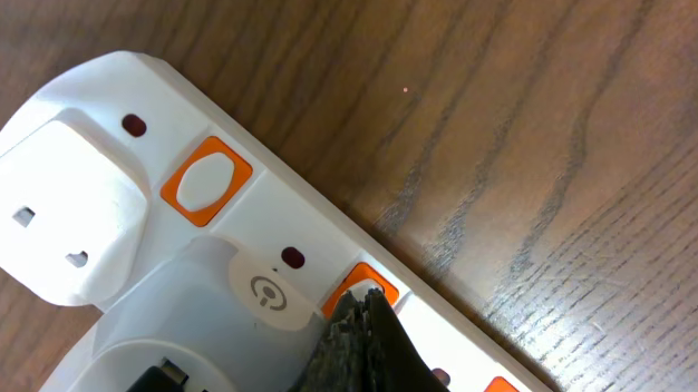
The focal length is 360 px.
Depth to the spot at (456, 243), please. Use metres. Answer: About 0.118 metres.
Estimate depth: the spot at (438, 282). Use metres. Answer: About 0.122 metres.
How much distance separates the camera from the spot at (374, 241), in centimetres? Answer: About 11.7 centimetres.
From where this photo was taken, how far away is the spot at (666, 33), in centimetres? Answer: About 10.0 centimetres.
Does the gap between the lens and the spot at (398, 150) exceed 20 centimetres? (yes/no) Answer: No.
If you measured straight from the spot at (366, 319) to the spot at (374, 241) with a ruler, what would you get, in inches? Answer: About 1.6 inches.
